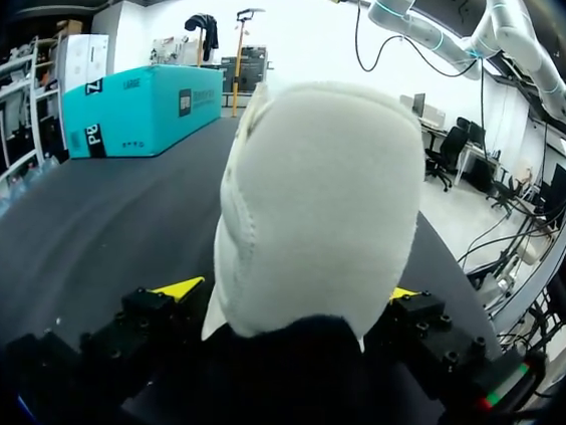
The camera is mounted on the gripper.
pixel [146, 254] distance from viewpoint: 5.5 inches.
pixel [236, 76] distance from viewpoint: 81.7 inches.
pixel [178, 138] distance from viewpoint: 14.4 inches.
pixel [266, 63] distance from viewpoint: 87.9 inches.
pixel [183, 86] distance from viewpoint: 13.0 inches.
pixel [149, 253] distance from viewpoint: 5.6 inches.
